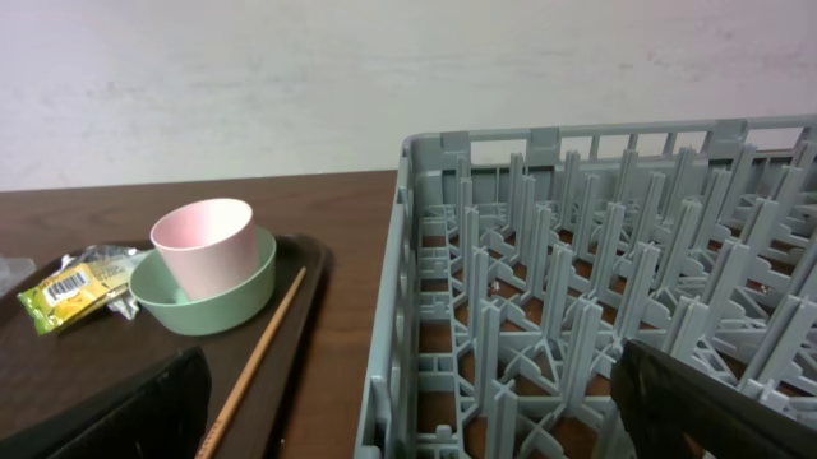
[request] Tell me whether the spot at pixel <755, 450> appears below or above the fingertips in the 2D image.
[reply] Below.
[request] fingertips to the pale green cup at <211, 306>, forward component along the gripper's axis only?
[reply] 0.187 meters.
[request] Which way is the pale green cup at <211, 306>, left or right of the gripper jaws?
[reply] Left.
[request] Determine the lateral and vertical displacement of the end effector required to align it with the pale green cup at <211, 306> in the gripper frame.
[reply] 0.148 meters left, then 0.113 meters down.
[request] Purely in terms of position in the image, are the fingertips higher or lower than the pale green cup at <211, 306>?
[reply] Lower.
